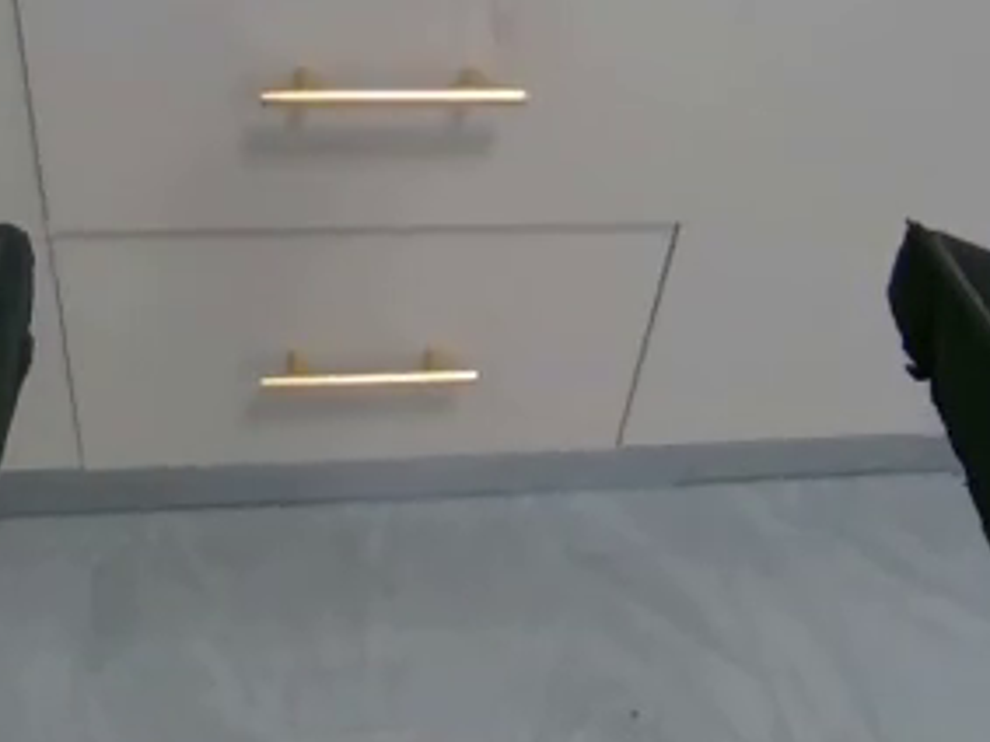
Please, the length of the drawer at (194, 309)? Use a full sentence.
Judging from the image, the drawer at (194, 309) is about 37.9 cm long.
